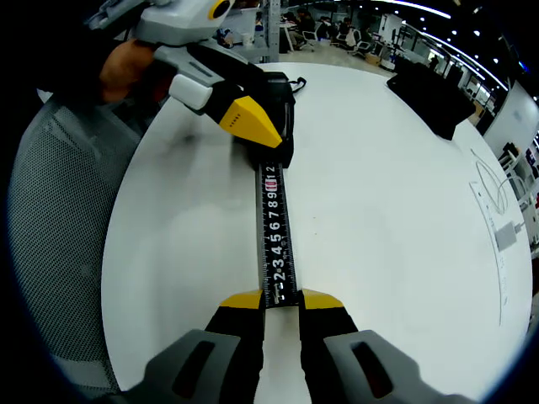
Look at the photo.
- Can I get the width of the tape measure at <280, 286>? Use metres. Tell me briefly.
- The estimated width of the tape measure at <280, 286> is 0.022m.
